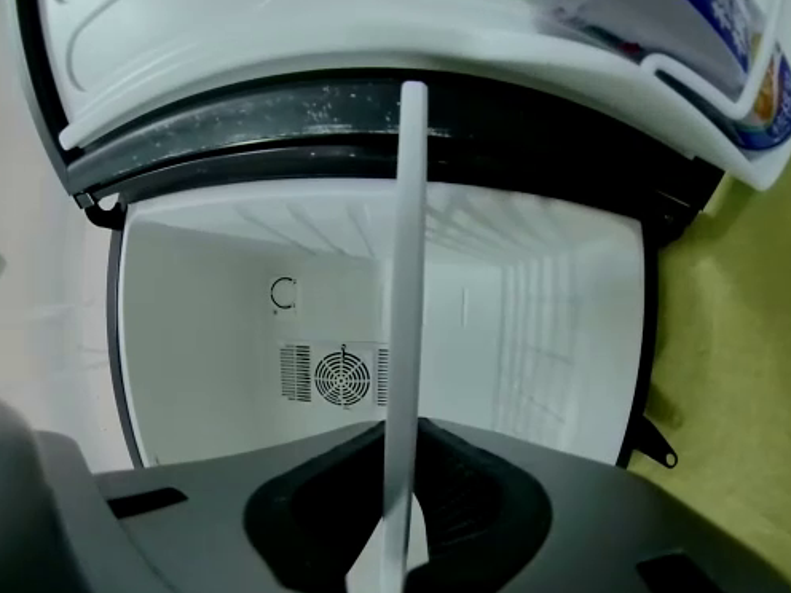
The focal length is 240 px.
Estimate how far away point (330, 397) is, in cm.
34.0
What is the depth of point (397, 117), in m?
0.079
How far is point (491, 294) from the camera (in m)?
0.344
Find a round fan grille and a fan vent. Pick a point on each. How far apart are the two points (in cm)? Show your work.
Round fan grille: at (340, 373), depth ≈ 33.8 cm
Fan vent: at (295, 356), depth ≈ 33.7 cm
Gap across the image ≈ 7.3 cm
Depth gap = 33.8 − 33.7 = 0.1 cm
Distance = √(gap across the image² + depth gap²) = √(7.3² + 0.1²) = 7.3 cm
